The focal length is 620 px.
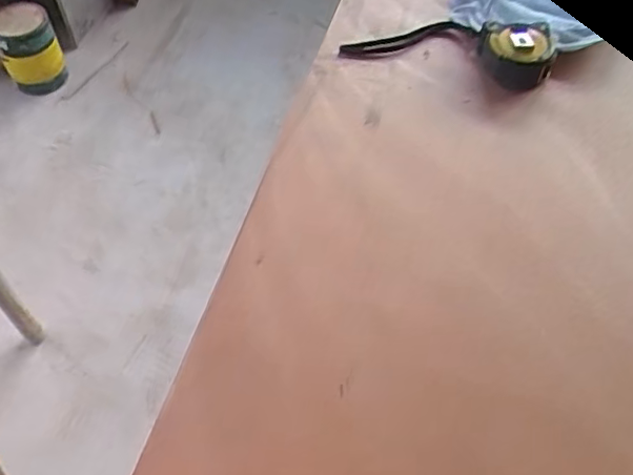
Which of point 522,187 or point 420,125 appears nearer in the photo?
point 522,187

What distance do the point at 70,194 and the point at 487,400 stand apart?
156.3 centimetres

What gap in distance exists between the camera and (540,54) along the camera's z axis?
1.986ft

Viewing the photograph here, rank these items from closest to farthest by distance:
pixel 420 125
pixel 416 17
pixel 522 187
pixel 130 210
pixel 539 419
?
pixel 539 419
pixel 522 187
pixel 420 125
pixel 416 17
pixel 130 210

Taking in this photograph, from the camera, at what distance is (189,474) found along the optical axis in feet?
1.36

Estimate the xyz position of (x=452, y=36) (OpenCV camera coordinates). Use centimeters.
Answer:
(14.8, -21.9, 67.5)

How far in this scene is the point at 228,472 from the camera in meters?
0.42

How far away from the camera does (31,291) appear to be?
1568mm

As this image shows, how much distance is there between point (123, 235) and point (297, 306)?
4.260 ft

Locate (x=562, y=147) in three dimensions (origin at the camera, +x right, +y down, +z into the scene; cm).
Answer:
(22.8, -8.4, 57.8)

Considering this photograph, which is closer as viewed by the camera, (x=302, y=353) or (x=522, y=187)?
(x=302, y=353)

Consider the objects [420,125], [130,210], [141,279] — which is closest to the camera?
[420,125]

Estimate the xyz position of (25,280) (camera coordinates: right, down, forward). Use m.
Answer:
(-0.740, 0.108, 1.579)

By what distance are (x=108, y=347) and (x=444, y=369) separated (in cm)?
124.3

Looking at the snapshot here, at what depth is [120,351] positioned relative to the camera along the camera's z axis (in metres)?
1.52

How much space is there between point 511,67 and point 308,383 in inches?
14.81

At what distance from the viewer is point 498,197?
1.790 ft

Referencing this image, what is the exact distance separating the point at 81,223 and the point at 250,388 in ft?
4.54

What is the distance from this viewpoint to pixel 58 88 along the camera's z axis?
198.8 centimetres

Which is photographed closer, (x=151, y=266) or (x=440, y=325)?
(x=440, y=325)

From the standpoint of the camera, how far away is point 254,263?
1.626 feet

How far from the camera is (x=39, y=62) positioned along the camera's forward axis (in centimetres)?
197.3

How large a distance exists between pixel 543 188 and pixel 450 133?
0.10 metres
